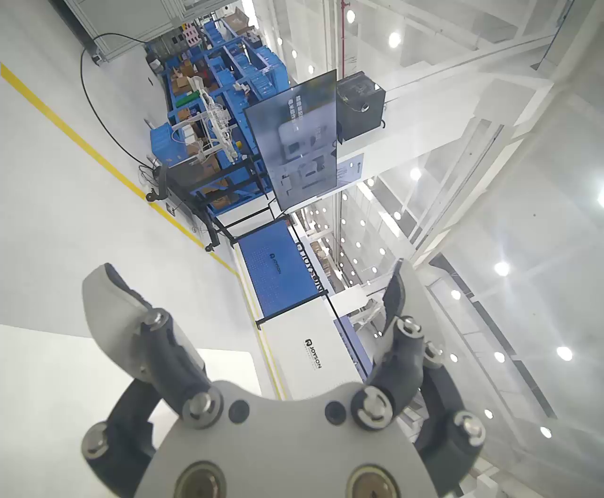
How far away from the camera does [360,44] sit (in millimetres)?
4162

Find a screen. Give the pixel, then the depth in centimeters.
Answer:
[303,140], 225.0 centimeters

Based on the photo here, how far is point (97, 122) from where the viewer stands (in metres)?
1.60

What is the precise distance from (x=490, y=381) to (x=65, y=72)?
8.01 m

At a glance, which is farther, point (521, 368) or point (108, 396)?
point (521, 368)

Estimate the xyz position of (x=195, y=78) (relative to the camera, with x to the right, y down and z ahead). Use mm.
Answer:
(-1450, -2720, 3395)

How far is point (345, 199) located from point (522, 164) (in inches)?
154.98

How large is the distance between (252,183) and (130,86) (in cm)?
181.5

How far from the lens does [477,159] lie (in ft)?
11.74

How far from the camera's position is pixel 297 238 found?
3.79m

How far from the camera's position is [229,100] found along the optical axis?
3.07 m

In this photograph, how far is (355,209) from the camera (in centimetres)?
660.2

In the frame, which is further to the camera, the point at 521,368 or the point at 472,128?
the point at 521,368

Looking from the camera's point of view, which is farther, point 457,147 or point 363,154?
point 457,147

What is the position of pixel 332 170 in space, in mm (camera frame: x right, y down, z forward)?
(539, -1014, 2760)

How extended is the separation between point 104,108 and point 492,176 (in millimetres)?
5295

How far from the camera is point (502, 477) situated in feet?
14.47

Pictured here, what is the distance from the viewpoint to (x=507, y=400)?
14.293 ft
